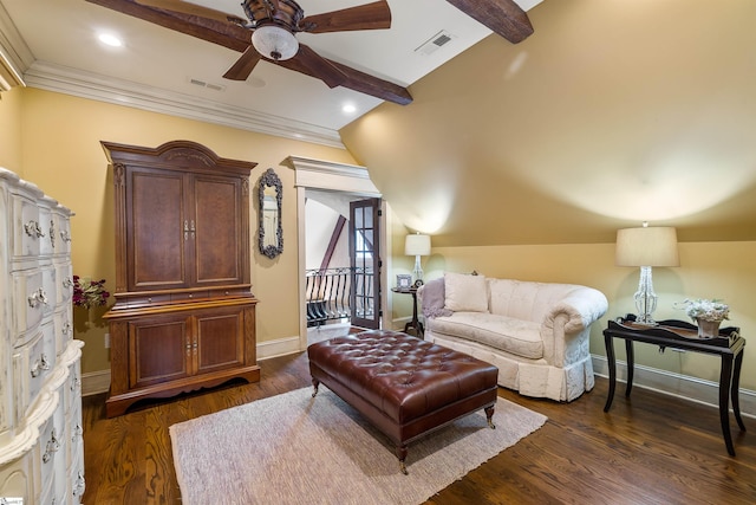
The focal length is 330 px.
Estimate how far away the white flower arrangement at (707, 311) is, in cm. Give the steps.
Edges: (680, 308), (729, 311)
True size ~ 33.4 cm
Size in the image = sqrt((729 - 680)**2 + (311 - 308)**2) = 49 px
Distance from the camera = focal length * true size / size in the image = 330 * 33.4 / 49 = 224.9 cm
